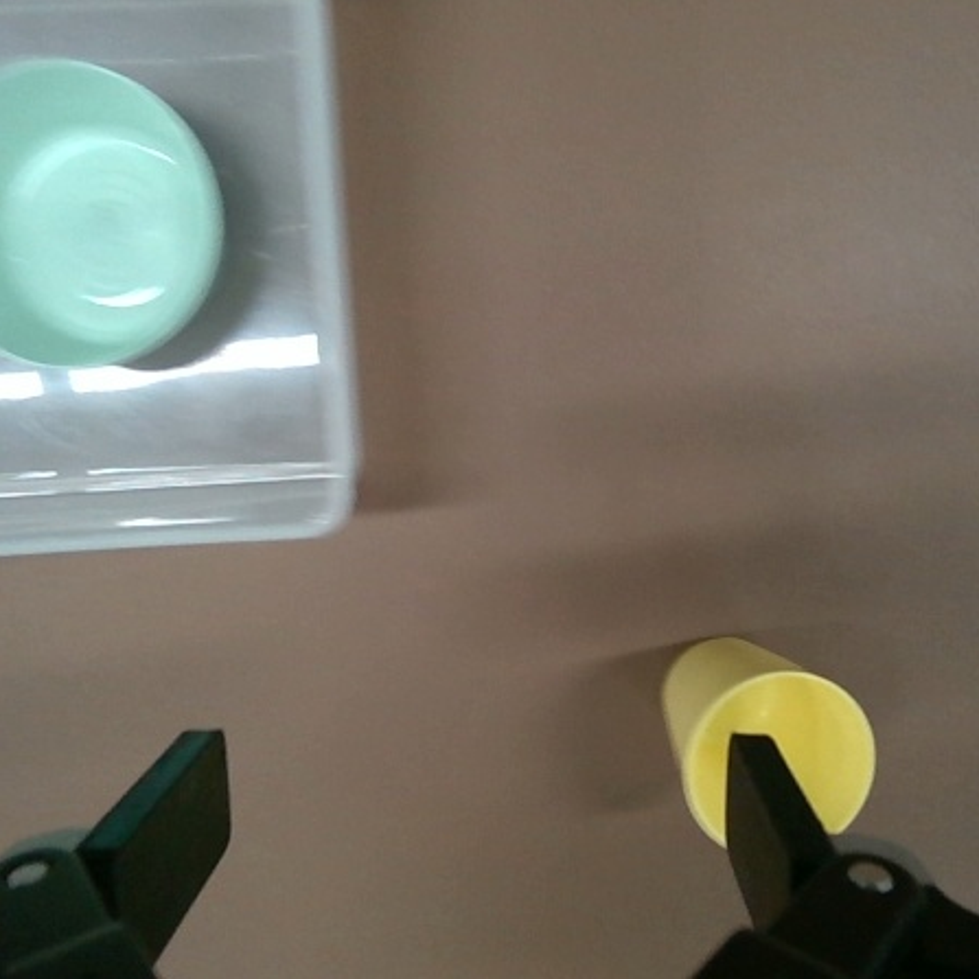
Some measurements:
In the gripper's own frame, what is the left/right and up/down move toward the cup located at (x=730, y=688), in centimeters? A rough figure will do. right: 9, then down: 4
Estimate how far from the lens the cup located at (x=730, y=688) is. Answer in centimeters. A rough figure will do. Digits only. 33
